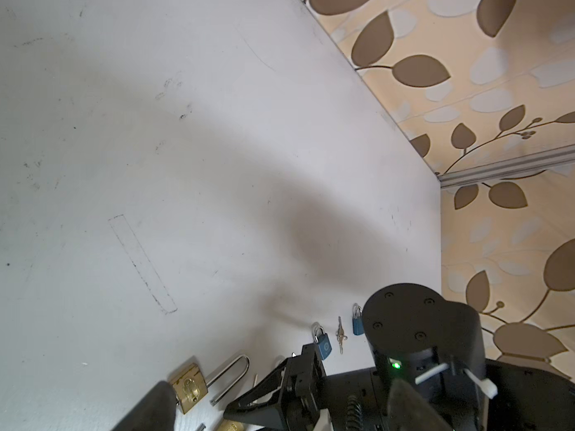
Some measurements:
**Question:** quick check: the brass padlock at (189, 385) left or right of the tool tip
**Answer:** Left!

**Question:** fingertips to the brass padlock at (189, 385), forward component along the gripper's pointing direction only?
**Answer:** It's 4.1 in.

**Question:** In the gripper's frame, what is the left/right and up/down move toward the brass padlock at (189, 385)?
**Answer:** Move the gripper 3.2 in left and 5.0 in down.

